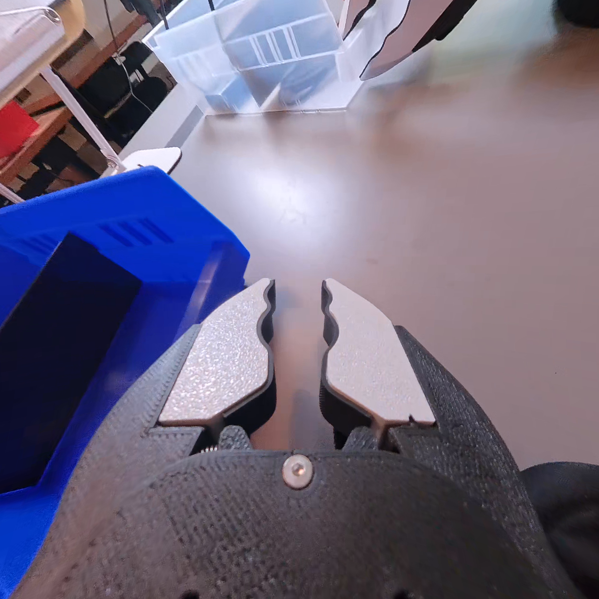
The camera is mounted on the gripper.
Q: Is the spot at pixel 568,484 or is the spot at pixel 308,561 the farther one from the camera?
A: The spot at pixel 568,484
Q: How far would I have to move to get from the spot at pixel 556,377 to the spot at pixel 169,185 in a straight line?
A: 215 mm
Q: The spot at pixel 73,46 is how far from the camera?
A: 1629 mm
